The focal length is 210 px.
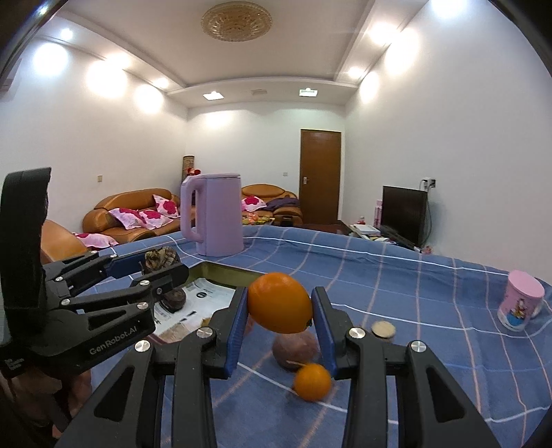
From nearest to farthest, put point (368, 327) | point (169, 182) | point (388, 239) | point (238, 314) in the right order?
point (238, 314) < point (368, 327) < point (388, 239) < point (169, 182)

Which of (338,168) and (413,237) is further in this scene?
(338,168)

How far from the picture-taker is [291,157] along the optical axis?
14.019ft

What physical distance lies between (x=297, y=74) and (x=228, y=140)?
206.3 cm

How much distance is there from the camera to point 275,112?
403.8 centimetres

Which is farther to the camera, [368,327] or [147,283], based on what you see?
[368,327]

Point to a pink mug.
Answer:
[521, 300]

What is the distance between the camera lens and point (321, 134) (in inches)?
163.09

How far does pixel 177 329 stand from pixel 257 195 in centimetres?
392.4

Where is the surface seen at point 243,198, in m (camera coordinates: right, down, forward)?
(-0.652, -0.713, 3.840)

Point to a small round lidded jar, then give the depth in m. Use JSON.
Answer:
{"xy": [383, 330], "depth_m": 0.224}

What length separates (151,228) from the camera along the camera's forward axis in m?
2.195

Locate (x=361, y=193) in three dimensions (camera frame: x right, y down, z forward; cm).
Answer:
(135.7, -70.8, 322.1)

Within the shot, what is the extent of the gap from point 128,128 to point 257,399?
145.36 inches

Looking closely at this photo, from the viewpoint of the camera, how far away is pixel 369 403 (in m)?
0.041

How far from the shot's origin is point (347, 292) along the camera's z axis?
14.63 inches

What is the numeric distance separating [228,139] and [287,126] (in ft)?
4.287

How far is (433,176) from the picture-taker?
52.69 inches

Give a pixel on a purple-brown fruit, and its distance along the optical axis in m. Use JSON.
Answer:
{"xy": [295, 348], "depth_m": 0.192}

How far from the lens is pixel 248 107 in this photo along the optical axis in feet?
13.182
